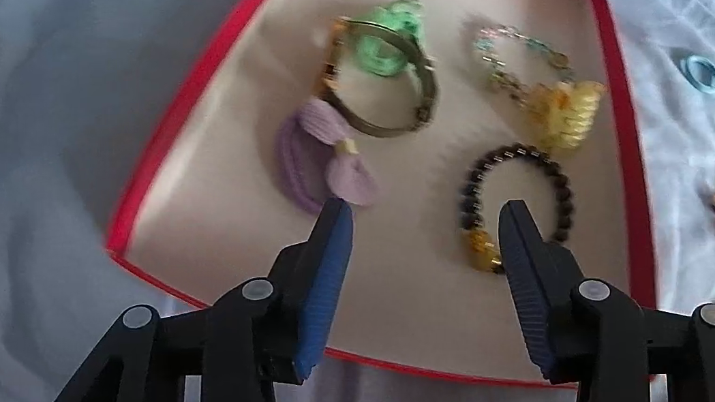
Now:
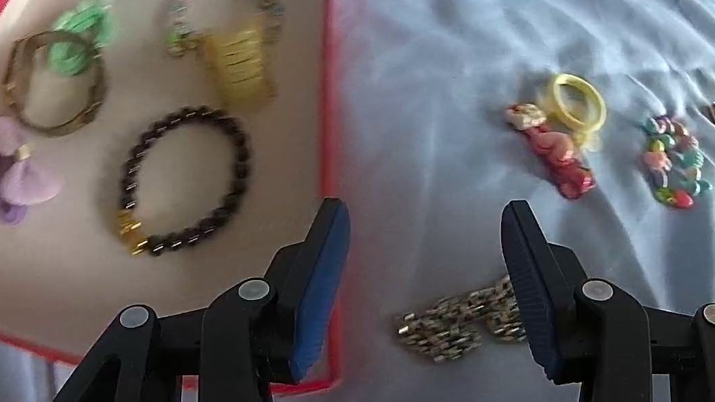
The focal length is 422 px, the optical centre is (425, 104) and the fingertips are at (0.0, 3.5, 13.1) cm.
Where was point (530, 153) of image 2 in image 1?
out of view
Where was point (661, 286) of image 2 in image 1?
out of view
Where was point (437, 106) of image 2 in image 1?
[677, 184]
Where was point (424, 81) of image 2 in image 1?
[668, 162]
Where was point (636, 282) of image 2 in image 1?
out of view
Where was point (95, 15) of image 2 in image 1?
[408, 22]
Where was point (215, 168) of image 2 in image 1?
[542, 205]
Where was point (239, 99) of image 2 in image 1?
[562, 148]
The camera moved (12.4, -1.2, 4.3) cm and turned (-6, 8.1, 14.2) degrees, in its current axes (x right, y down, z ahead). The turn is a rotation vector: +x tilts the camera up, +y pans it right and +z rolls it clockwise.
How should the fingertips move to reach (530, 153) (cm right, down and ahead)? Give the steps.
Same point in image 1: out of view, so can't triangulate
Depth by eye ≈ 20.4 cm
Right of the camera = (x - centre x) * depth / focal length = (530 - 425) * 20.4 / 422 = 5.1 cm
Down from the camera = (y - centre y) * depth / focal length = (153 - 104) * 20.4 / 422 = 2.4 cm
From the fingertips = (right, down, depth) - fingertips = (5.1, 2.4, 20.4) - (0.0, 3.5, 13.1) = (5.1, -1.1, 7.3) cm
Between the fingers? no
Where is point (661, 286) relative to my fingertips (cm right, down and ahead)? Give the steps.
Same point in image 1: out of view, so can't triangulate
Depth by eye ≈ 16.5 cm
Right of the camera ≈ 11.3 cm
Down from the camera ≈ 8.7 cm
From the fingertips = (right, down, depth) - fingertips = (11.3, 8.7, 16.5) - (0.0, 3.5, 13.1) = (11.3, 5.2, 3.4) cm
Between the fingers? no
